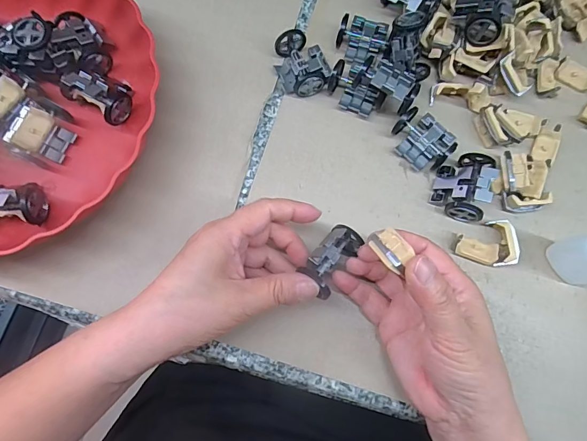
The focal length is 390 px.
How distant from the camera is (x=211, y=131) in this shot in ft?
1.071

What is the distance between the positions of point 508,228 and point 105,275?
30.8cm

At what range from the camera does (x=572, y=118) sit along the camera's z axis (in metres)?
0.339

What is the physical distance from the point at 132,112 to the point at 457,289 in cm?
28.5

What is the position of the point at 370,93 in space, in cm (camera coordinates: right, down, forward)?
(6.5, -10.6, 32.8)

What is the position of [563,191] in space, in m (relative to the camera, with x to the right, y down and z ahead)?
(0.223, -0.024, 0.322)

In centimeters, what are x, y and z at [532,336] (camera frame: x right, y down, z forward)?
(17.8, 8.7, 29.0)

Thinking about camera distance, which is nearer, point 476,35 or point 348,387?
point 348,387

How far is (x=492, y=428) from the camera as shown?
0.225m

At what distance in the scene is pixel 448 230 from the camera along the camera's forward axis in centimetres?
31.1

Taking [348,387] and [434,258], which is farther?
[348,387]

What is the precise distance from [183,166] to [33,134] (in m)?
0.112

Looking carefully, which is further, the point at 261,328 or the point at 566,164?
the point at 566,164

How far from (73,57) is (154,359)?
0.806 ft

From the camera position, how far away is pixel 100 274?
0.296 m

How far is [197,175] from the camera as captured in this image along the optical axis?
0.317 meters

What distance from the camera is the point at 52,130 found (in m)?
0.306

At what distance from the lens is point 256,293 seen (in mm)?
236

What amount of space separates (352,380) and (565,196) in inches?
9.02

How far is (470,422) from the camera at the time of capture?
229mm

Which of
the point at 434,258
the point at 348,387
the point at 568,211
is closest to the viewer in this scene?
the point at 434,258

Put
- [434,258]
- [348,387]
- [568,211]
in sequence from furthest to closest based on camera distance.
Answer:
[568,211] > [348,387] > [434,258]

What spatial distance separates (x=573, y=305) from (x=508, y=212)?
8.4 cm
